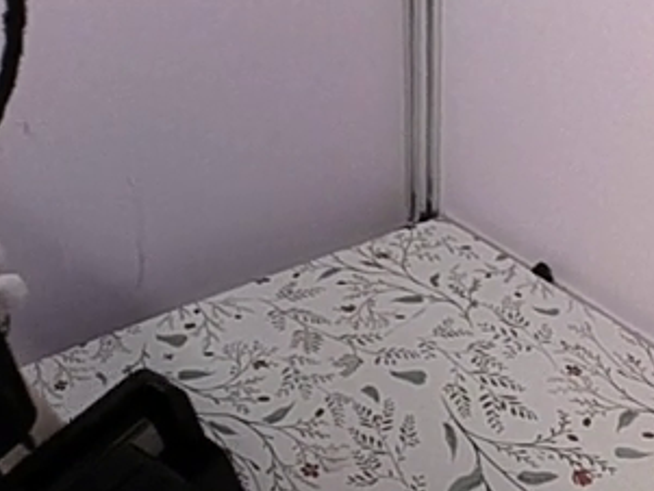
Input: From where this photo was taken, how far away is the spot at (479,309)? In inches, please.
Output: 27.5in
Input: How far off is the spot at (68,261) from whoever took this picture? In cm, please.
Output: 71.3cm
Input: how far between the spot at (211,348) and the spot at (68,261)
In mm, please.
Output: 179mm
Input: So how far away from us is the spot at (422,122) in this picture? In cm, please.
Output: 87.1cm
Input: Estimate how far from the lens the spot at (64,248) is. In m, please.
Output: 0.704m
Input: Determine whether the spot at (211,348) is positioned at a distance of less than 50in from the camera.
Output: yep
